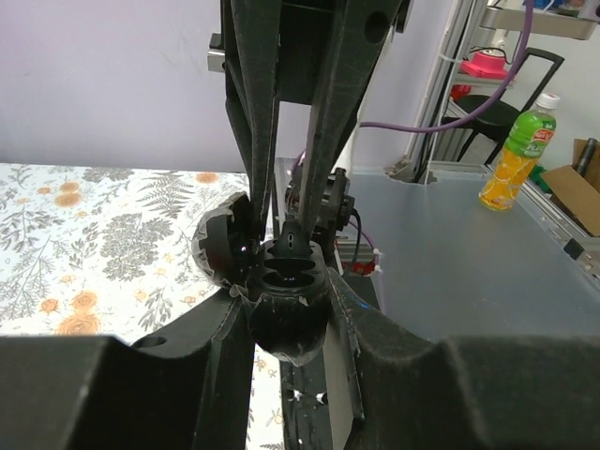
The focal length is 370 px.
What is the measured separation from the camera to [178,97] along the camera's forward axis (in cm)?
67.7

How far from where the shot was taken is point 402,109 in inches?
28.74

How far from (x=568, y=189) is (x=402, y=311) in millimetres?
1833

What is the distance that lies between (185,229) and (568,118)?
2145 millimetres

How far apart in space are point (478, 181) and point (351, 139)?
19.41 inches

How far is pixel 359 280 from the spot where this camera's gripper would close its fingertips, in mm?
398

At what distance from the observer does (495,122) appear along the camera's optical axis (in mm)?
1577

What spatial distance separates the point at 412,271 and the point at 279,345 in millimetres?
497

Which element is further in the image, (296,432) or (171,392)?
(296,432)

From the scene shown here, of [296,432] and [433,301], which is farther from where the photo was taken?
[433,301]

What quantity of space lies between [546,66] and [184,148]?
173.2cm

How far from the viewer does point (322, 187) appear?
0.462 ft

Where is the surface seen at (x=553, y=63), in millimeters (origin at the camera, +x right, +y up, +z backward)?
(1142, 722, -1589)

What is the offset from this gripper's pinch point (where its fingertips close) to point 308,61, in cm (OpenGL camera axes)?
(0.8, 8.7, -0.2)

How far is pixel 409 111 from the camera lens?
73.2cm

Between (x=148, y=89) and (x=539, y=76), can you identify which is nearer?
(x=148, y=89)

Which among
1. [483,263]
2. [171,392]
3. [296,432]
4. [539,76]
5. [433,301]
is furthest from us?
[539,76]

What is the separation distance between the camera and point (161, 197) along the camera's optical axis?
0.648 meters

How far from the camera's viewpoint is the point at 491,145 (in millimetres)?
1836

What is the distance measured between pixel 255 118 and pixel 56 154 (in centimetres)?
75.5

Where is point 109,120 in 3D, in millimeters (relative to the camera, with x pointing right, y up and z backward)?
(-348, 205, -692)

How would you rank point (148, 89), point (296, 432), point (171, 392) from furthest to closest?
point (148, 89) > point (296, 432) > point (171, 392)

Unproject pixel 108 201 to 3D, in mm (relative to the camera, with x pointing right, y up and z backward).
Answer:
(-314, 47, -622)

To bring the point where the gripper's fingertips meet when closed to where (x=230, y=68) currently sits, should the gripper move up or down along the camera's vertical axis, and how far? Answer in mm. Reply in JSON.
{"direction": "up", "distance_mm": 90}

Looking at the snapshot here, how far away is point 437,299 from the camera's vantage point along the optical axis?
1.712ft

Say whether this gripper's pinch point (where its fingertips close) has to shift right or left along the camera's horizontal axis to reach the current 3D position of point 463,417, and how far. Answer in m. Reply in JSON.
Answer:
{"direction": "right", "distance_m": 0.016}

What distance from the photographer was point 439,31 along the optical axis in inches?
25.35
